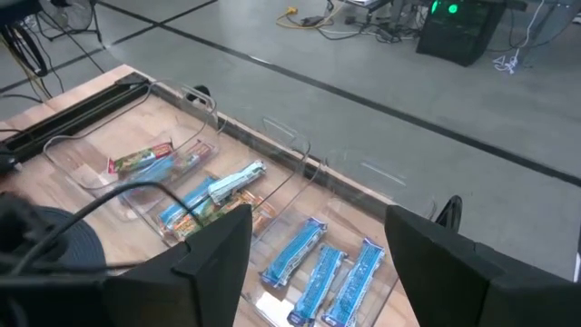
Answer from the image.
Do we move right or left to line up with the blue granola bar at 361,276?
Right
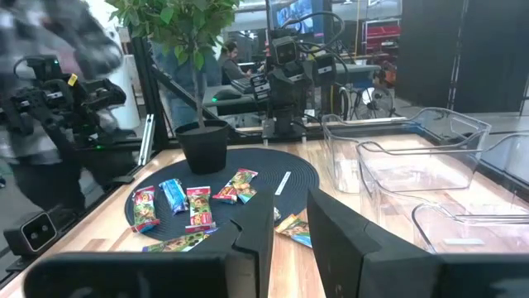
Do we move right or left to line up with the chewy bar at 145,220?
Left
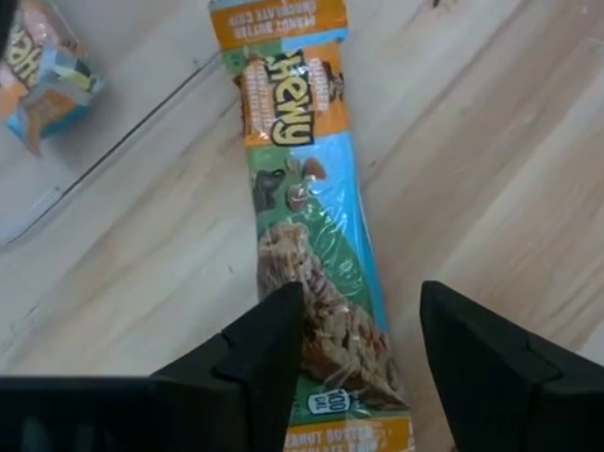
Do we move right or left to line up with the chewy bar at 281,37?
Left
